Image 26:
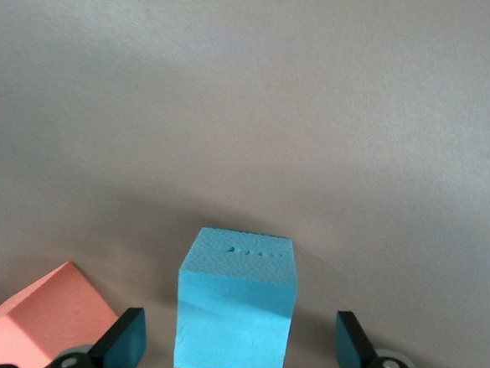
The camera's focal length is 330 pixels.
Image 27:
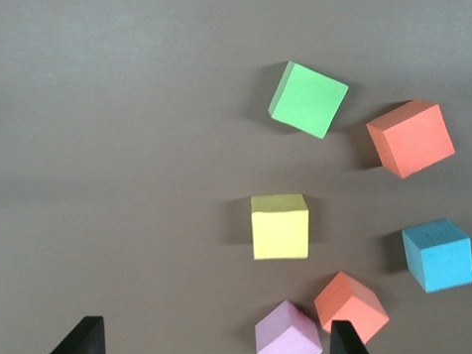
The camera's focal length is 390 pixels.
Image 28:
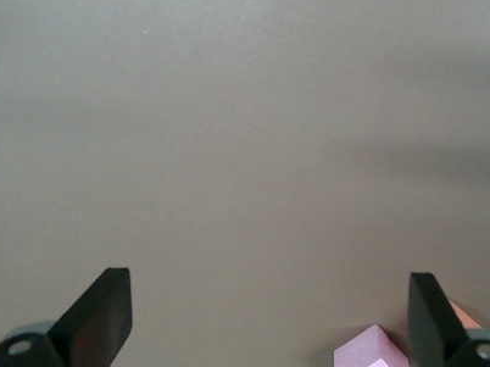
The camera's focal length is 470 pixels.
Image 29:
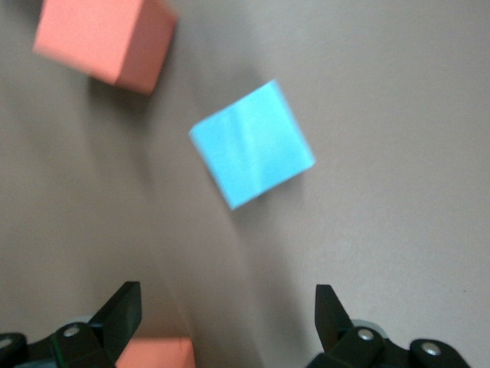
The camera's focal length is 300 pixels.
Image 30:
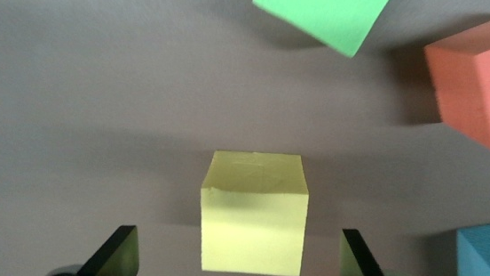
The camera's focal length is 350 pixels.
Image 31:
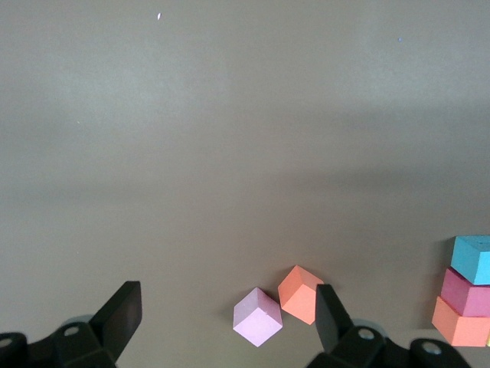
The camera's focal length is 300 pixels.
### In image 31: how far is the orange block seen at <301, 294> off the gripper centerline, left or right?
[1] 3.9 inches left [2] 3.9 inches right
2

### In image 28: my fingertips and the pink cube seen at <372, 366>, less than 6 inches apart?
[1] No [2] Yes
1

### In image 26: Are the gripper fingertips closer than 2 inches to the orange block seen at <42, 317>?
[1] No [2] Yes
1

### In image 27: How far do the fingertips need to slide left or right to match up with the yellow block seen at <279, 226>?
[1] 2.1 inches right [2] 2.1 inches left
1

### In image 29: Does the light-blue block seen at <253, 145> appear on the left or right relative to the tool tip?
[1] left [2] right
2

